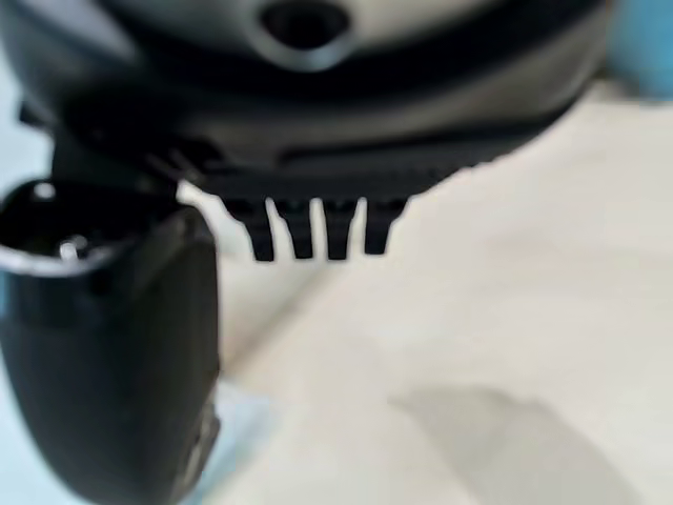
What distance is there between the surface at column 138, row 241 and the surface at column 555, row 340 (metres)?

0.295

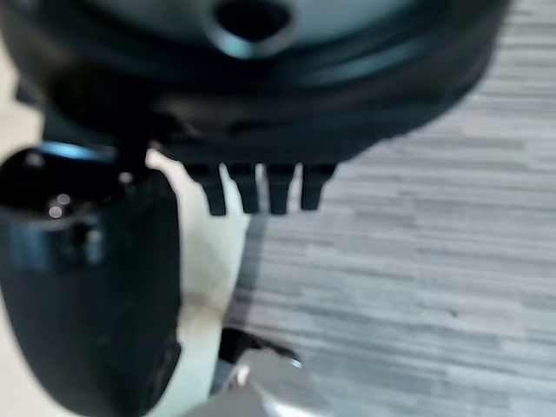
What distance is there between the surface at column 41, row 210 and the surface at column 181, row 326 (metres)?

0.333

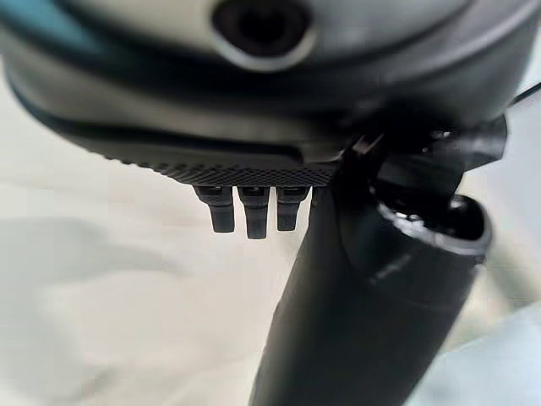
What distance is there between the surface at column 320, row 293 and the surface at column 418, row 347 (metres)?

0.029

